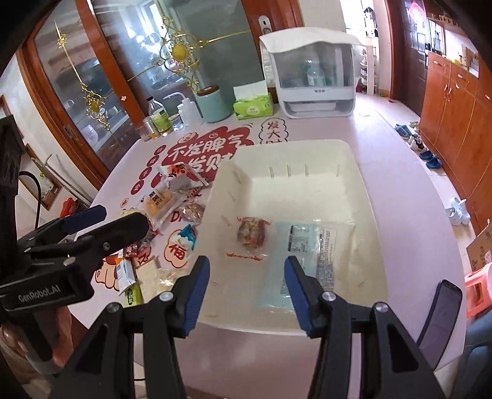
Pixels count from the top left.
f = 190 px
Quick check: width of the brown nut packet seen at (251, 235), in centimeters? approx. 4.6 centimeters
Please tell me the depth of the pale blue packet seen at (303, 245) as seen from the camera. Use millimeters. approx. 265 millimeters
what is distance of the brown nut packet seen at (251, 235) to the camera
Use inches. approx. 11.9 inches
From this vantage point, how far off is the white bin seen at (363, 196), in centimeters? approx. 23.5 centimeters
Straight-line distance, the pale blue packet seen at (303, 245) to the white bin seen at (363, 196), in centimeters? approx. 11.6 centimeters
